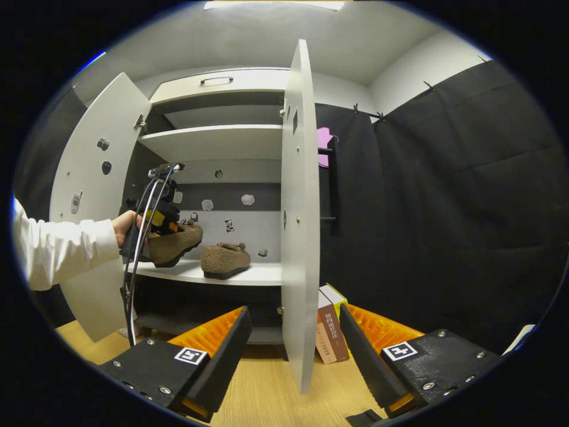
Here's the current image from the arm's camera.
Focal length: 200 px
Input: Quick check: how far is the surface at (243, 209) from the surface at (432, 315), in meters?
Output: Roughly 0.958 m.
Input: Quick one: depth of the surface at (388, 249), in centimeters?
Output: Depth: 83.4 cm.
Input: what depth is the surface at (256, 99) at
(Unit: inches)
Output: The camera is 19.1 in from the surface at (256, 99).
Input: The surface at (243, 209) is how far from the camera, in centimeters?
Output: Its depth is about 68.6 cm.
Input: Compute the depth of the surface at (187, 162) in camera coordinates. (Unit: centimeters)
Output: Around 66.5 cm.
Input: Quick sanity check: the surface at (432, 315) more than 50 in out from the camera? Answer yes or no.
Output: No.
